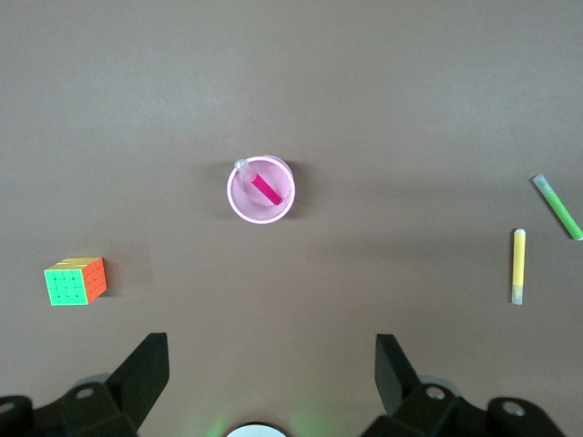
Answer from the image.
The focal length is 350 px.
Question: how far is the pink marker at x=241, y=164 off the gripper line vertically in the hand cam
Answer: The pink marker at x=241, y=164 is 11.0 centimetres up.

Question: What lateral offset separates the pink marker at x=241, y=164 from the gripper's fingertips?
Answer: 5.6 centimetres left or so.

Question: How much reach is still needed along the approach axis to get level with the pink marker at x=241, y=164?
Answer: 29.5 centimetres forward.

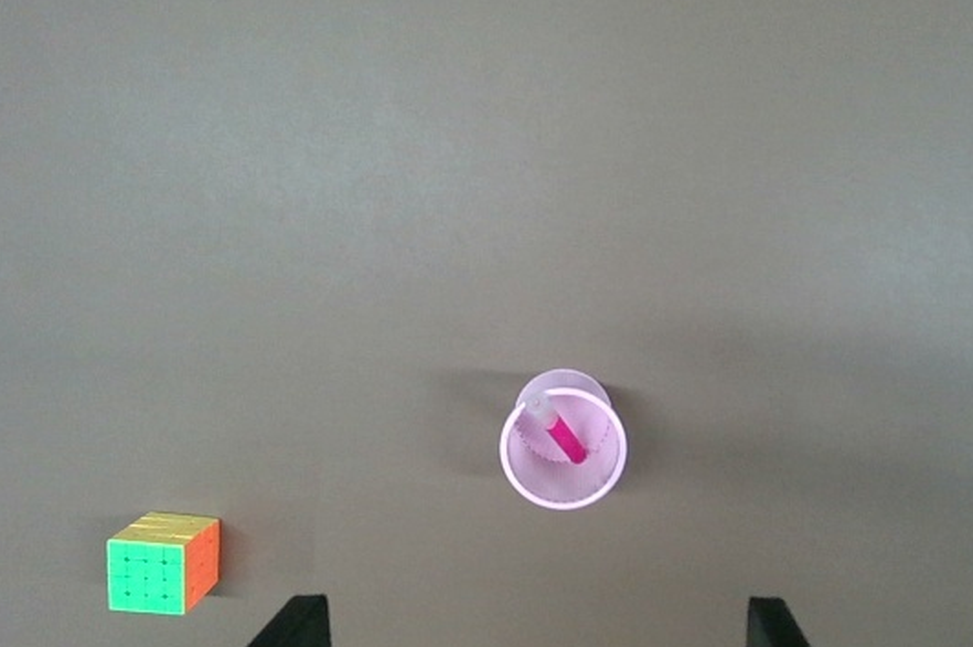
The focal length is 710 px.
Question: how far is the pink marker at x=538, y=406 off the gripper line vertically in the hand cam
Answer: The pink marker at x=538, y=406 is 1.0 centimetres up.

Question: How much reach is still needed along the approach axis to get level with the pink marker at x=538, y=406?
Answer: 32.7 centimetres forward.

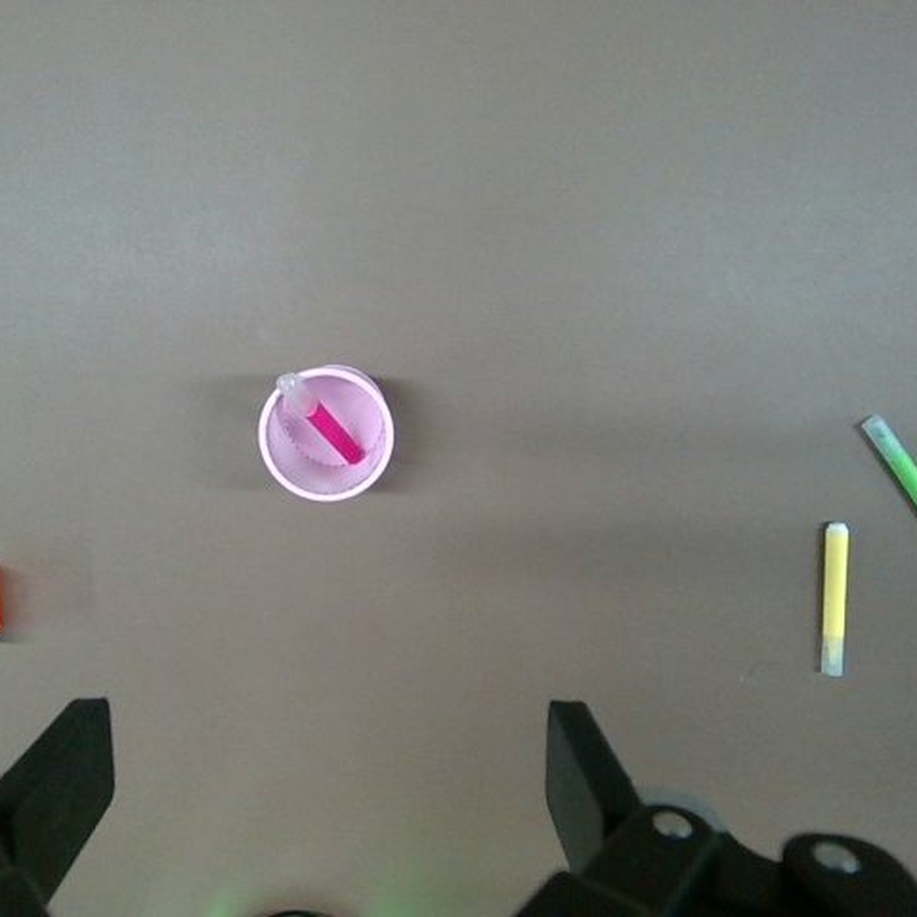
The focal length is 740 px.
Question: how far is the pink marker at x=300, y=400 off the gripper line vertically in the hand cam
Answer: The pink marker at x=300, y=400 is 7.7 centimetres up.

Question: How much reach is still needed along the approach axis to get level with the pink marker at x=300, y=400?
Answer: 32.9 centimetres forward.

